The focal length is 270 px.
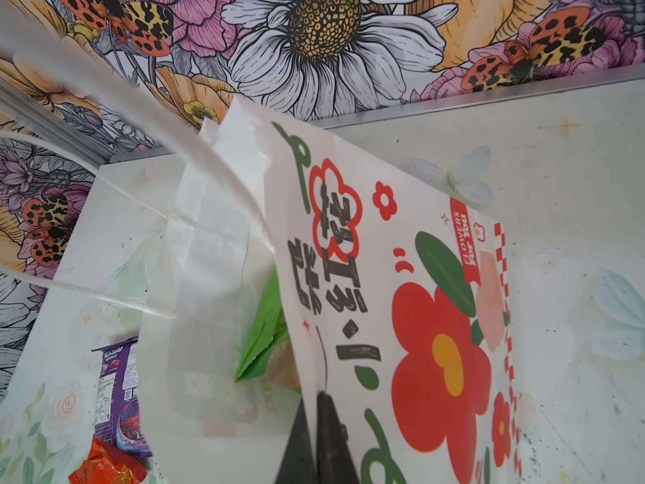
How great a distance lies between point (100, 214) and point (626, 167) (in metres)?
0.87

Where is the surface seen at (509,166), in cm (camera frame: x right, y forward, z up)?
(23.8, 35.6, 8.9)

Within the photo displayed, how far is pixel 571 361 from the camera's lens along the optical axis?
0.27 meters

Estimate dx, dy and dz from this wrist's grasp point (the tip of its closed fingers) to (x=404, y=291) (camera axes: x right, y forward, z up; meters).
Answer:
(0.048, 0.057, 0.030)

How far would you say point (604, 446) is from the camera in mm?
237

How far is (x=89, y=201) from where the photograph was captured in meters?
0.62

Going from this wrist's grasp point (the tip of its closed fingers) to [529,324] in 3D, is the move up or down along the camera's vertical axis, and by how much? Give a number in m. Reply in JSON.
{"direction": "down", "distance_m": 0.026}

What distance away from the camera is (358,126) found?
0.45 metres

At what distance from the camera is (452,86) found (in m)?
0.43

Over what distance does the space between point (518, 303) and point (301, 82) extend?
419 millimetres

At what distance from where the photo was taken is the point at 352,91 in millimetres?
455

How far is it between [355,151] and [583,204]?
31.5cm

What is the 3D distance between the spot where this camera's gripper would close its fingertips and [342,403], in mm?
11

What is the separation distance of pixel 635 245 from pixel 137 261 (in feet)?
2.30

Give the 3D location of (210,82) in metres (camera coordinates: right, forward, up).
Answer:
(-0.190, 0.468, 0.252)

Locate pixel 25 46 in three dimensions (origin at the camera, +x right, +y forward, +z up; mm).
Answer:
(-391, 361, 241)

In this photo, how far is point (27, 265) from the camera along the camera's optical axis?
55.5 centimetres

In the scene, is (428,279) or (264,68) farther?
(264,68)

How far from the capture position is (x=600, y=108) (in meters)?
0.35

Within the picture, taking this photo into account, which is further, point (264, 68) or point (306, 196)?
point (264, 68)

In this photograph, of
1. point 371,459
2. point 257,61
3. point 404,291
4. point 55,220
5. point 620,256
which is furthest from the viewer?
point 55,220

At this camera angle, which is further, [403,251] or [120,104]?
[120,104]

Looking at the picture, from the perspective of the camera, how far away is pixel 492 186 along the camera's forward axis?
0.35m

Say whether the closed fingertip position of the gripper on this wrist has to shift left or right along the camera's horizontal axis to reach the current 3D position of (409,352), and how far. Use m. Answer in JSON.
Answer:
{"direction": "right", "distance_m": 0.046}

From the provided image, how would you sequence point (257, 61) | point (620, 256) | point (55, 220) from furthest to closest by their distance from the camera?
point (55, 220), point (257, 61), point (620, 256)

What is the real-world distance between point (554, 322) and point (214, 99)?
0.58 metres

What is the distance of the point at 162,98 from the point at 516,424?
0.69 m
